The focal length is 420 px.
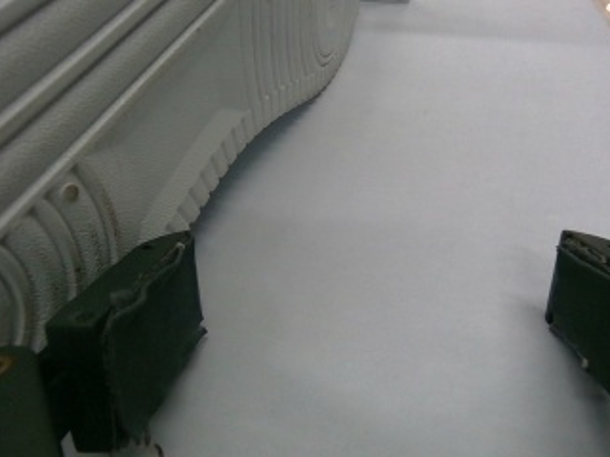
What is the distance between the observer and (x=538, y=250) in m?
0.110

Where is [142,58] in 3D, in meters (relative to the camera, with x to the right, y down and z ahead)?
(-0.032, -0.033, 0.083)

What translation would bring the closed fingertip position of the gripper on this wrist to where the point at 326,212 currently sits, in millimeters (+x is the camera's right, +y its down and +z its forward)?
(-11, -11, 14)

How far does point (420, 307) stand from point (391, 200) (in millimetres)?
38

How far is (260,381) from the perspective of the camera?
0.092 m

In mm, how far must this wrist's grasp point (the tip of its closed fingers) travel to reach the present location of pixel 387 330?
23

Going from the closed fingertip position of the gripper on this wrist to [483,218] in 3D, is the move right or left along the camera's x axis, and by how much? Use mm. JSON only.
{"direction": "right", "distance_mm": 35}

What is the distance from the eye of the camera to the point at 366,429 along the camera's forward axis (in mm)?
84

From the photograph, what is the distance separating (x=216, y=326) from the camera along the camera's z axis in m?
0.097

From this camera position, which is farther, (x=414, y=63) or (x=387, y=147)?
(x=414, y=63)

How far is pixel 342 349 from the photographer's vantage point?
0.096 m

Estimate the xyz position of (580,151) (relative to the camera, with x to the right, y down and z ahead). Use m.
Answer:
(0.096, -0.027, 0.136)

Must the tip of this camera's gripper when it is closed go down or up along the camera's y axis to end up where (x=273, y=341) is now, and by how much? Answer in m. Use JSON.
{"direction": "down", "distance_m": 0.020}

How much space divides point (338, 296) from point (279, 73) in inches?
3.02

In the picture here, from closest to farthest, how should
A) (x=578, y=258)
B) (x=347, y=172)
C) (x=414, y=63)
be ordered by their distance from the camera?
(x=578, y=258) → (x=347, y=172) → (x=414, y=63)

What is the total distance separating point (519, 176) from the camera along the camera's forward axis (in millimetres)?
130

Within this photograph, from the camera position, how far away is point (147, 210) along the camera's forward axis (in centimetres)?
9.5

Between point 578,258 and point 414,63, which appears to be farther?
point 414,63

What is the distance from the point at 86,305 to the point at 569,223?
12.1 cm

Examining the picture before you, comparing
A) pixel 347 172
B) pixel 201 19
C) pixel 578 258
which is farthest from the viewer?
pixel 347 172

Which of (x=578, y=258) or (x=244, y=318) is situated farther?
(x=244, y=318)

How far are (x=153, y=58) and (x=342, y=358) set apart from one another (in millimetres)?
76

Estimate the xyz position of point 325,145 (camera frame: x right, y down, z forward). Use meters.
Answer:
(0.007, -0.029, 0.147)

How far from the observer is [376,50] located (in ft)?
0.633

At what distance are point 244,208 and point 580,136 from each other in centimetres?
12.1

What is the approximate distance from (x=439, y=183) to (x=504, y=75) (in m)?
0.079

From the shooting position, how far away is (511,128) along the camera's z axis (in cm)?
14.7
